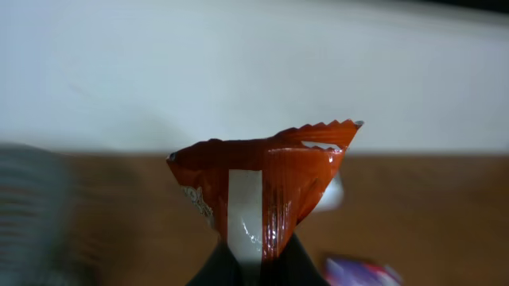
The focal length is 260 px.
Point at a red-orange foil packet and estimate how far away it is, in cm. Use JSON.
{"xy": [253, 182], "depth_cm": 7.5}
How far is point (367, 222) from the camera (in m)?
0.58
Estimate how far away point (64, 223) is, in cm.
46.5
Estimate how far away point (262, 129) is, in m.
0.61
